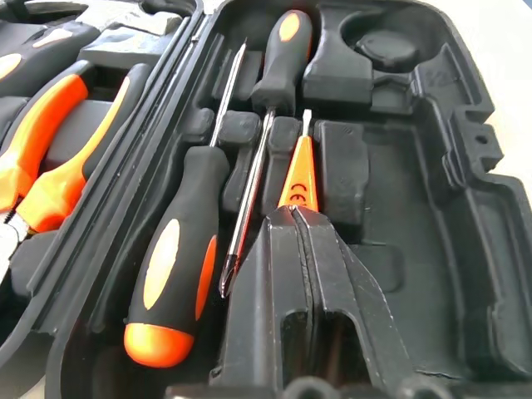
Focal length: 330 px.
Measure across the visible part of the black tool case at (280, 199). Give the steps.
Actual span ≈ 15.8 cm
Opposite edges: (81, 199), (526, 199)
Span in pixels = 526 - 81 = 445 px
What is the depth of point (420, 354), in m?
0.11
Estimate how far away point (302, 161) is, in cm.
12.9
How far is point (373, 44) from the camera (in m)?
0.19
